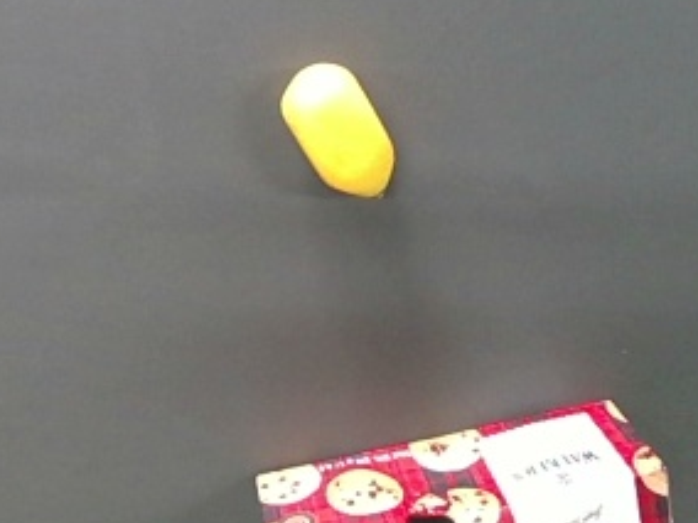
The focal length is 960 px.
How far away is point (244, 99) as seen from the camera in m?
0.567

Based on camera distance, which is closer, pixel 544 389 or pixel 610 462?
pixel 610 462

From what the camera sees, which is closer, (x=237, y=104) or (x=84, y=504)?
(x=237, y=104)

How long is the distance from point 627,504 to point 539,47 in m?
0.272

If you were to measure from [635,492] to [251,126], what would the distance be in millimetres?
310

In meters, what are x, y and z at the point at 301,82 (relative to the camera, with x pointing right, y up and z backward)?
(-0.028, 0.101, -0.536)

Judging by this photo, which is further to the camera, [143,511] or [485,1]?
[143,511]

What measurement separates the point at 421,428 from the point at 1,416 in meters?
0.276

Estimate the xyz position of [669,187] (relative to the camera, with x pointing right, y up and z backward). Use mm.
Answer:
(195, 47, -627)

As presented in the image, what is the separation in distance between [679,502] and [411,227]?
0.899 ft

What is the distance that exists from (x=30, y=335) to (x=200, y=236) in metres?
0.127

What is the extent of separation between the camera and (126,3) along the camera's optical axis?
1.765ft

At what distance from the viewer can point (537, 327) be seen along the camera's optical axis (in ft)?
2.104

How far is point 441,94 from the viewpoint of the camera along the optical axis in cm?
58.6

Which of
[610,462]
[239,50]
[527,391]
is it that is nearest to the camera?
[239,50]

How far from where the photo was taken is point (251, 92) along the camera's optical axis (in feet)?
1.861

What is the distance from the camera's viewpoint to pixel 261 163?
22.91 inches

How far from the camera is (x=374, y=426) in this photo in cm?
64.3

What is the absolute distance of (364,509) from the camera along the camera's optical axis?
596 millimetres

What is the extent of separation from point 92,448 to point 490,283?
0.280m

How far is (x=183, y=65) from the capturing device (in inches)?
21.83

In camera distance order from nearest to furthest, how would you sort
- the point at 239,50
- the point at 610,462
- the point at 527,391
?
the point at 239,50 → the point at 610,462 → the point at 527,391

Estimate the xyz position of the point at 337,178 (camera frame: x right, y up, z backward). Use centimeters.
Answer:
(-0.8, 4.8, -55.5)
